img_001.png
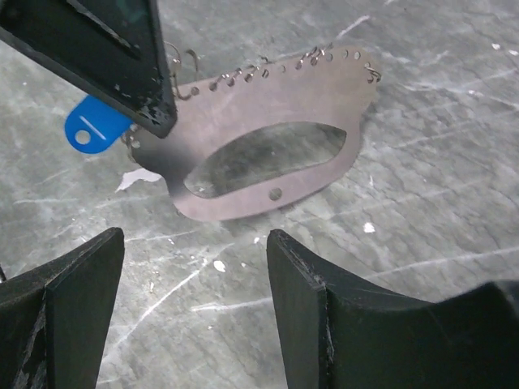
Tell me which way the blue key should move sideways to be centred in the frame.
right
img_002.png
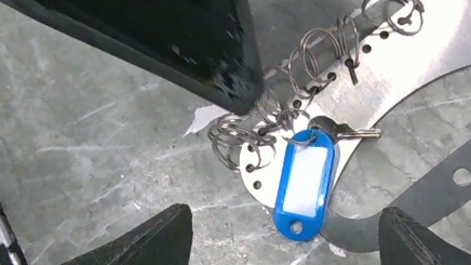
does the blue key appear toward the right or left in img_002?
right
